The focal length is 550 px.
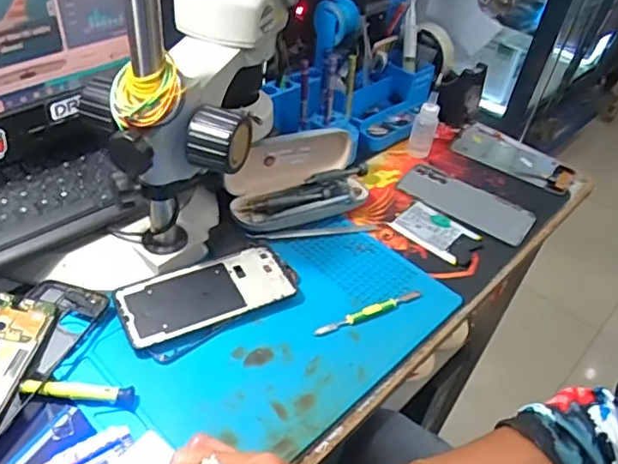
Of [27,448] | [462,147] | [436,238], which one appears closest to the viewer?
[27,448]

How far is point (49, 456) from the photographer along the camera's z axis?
387mm

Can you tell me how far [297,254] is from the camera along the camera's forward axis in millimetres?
573

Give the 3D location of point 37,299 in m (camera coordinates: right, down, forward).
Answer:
(-0.242, 0.060, 0.486)

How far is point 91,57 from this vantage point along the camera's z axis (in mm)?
519

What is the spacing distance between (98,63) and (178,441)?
1.162 feet

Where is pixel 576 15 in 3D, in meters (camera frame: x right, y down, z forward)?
(0.995, -0.807, 2.115)

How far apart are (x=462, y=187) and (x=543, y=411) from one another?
348mm

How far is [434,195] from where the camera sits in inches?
26.47

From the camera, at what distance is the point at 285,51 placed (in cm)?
68.6

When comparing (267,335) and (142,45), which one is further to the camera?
(267,335)

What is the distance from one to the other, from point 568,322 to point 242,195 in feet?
3.789

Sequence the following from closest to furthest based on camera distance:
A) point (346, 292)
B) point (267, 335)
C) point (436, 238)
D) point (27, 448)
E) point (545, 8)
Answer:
point (27, 448) → point (267, 335) → point (346, 292) → point (436, 238) → point (545, 8)

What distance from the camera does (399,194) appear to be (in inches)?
26.60

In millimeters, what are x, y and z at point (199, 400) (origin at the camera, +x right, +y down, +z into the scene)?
(-89, 136, 441)

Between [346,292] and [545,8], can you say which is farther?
[545,8]

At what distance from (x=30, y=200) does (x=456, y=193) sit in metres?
0.472

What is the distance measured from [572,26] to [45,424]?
2212 millimetres

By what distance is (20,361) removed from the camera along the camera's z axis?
43.0cm

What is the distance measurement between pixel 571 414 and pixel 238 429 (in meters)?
0.242

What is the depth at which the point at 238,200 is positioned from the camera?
1.974 ft

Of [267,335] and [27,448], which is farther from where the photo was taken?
[267,335]

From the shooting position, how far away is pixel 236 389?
0.451m
